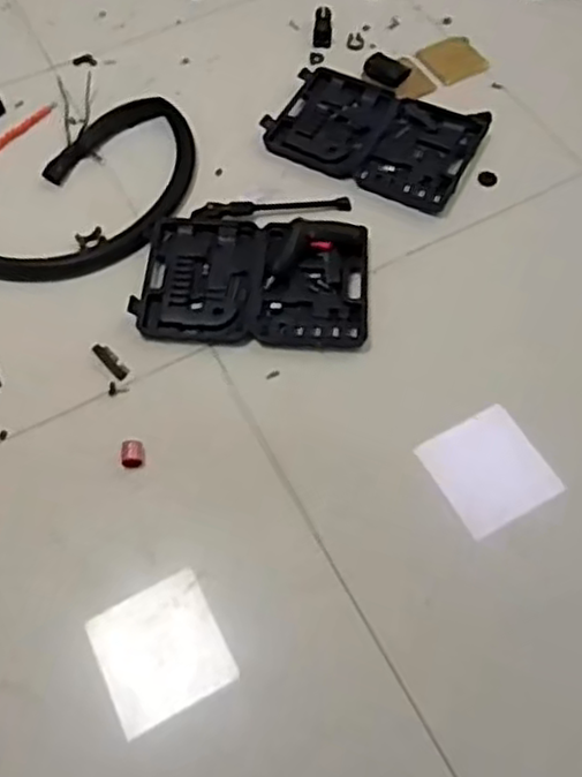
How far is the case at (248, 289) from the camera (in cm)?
136.6
